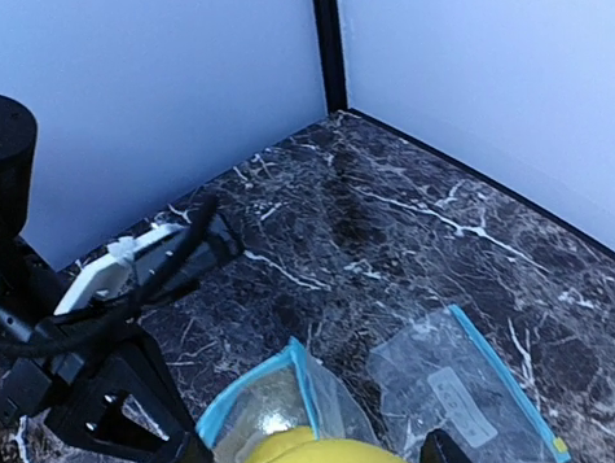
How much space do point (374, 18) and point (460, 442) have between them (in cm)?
59.7

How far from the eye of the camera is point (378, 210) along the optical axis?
1.877 ft

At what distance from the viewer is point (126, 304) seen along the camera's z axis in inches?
7.48

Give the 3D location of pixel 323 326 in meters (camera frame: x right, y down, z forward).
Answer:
(0.016, 0.099, 0.460)

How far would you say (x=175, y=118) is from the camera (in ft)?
2.093

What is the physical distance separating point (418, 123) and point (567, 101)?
27.1 centimetres

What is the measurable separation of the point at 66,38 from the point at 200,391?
0.456 m

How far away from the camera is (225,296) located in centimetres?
50.3

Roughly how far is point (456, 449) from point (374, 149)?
0.618 metres

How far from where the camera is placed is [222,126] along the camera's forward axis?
702 millimetres

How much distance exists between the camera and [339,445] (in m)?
0.078

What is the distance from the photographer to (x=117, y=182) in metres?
0.622

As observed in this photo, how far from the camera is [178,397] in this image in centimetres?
21.4

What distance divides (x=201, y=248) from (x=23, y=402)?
0.371 ft

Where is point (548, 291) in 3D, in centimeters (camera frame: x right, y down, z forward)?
(27.1, 6.7, 44.6)

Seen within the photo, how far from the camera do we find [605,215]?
480mm

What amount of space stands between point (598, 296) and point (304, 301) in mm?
340

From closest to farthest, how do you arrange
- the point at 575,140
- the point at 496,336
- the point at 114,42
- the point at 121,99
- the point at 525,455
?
1. the point at 525,455
2. the point at 496,336
3. the point at 575,140
4. the point at 114,42
5. the point at 121,99

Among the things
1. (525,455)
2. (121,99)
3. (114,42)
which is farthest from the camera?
(121,99)

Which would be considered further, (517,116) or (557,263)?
(517,116)

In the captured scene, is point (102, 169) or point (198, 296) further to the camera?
point (102, 169)

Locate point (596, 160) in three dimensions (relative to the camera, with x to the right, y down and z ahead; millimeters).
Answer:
(349, -86, 454)

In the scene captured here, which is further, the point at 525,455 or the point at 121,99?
the point at 121,99
